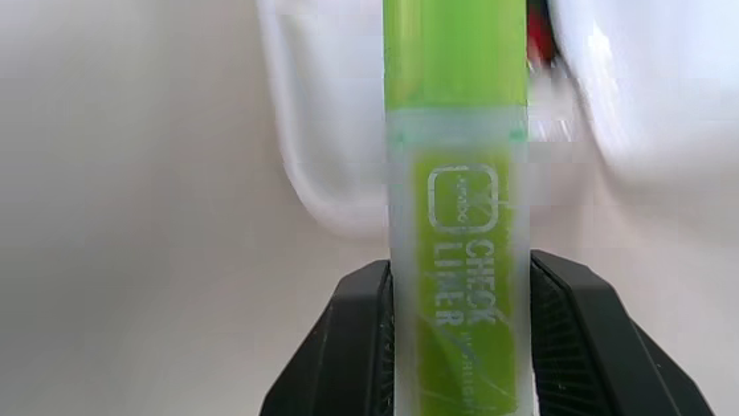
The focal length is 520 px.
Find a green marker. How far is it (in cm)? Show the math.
Pixel: (454, 1)
Edges: (391, 228), (528, 225)
Span in pixels = √((528 - 391)² + (228 - 225)²) = 137 px
True span ≈ 2.2 cm
Depth = focal length · true span / span in pixels = 520 · 2.2 / 137 = 8.4 cm
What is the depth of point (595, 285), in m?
0.076
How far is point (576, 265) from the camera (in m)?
0.083
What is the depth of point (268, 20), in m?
0.141
